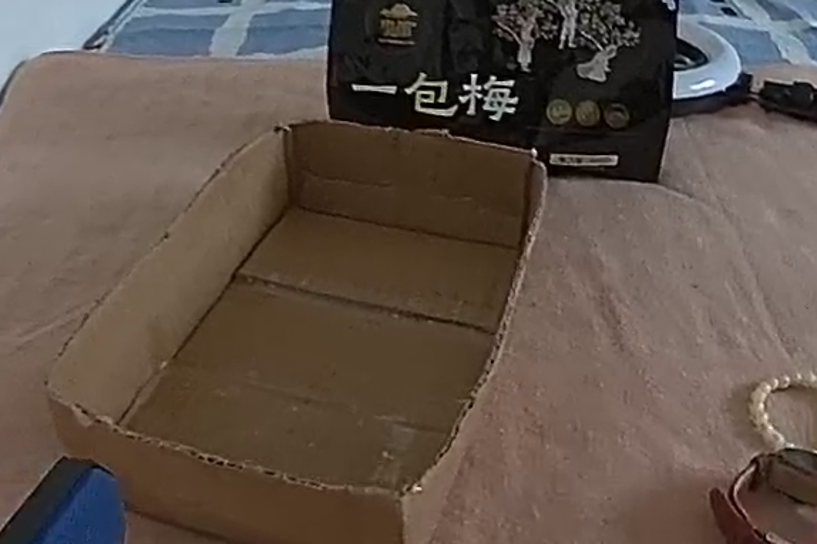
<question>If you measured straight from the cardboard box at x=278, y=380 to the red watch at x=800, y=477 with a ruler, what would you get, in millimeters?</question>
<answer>252 mm.</answer>
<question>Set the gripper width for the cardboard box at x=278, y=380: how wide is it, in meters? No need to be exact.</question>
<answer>0.18 m.</answer>
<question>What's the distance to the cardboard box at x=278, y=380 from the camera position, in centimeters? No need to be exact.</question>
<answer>42 cm.</answer>
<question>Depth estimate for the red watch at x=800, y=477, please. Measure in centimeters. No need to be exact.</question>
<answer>37 cm.</answer>
